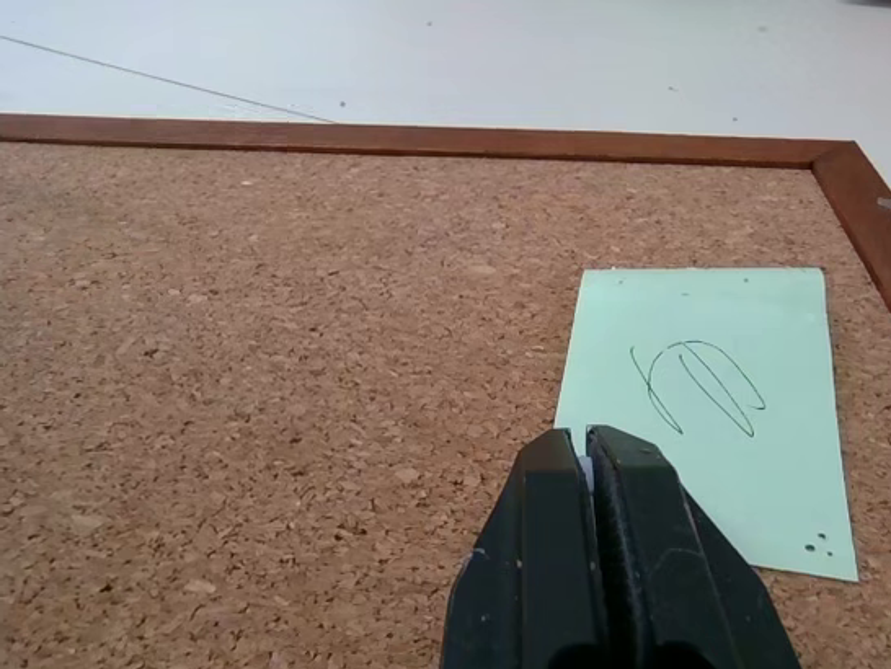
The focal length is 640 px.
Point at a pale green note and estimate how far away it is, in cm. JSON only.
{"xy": [705, 363], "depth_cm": 12.5}
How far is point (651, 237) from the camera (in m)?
0.170
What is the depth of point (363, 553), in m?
0.101
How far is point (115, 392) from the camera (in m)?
0.127
